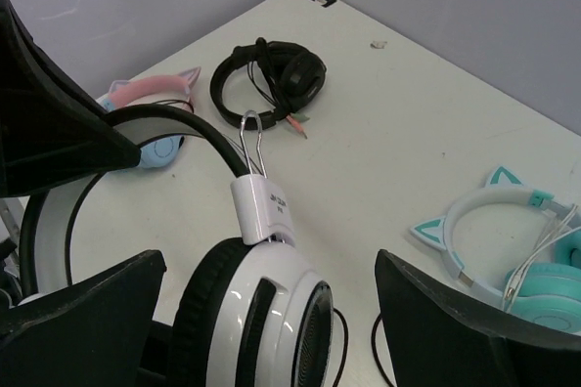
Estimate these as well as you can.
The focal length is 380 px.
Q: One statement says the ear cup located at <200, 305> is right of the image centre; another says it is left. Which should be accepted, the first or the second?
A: the second
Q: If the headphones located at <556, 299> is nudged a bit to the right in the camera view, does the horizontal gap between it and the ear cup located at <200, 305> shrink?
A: no
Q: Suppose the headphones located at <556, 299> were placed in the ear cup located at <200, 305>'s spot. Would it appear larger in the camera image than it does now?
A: yes
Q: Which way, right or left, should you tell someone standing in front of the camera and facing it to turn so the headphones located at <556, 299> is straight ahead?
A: left
